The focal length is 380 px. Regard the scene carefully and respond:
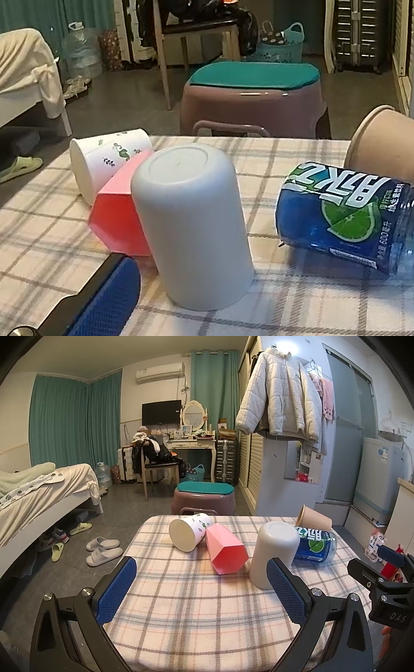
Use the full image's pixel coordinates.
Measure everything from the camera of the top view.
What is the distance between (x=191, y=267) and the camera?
23.8cm

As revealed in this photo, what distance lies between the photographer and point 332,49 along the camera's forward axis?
2212mm

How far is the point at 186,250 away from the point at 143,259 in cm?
9.8

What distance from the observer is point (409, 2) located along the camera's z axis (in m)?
1.562

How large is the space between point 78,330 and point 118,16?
9.965ft

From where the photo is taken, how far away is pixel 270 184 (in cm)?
37.9

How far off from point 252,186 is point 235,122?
44.4cm

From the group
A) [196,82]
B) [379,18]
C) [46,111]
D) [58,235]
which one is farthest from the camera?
[379,18]

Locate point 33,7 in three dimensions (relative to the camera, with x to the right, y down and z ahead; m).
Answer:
(-1.857, -1.549, 3.306)

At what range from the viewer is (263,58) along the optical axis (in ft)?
6.228

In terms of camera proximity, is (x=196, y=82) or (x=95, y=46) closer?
(x=196, y=82)

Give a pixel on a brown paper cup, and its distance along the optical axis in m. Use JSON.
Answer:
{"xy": [411, 161], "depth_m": 0.261}

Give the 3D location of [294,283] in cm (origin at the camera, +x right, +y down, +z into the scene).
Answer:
(6.2, 8.6, 26.3)

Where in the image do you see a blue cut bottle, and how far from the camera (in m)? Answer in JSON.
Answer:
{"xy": [357, 219], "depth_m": 0.231}

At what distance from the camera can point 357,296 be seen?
23.8 cm

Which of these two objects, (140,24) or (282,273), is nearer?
(282,273)

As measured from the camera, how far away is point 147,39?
6.643 feet

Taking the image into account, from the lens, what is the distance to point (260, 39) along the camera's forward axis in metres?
1.915

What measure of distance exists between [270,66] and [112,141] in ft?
2.002
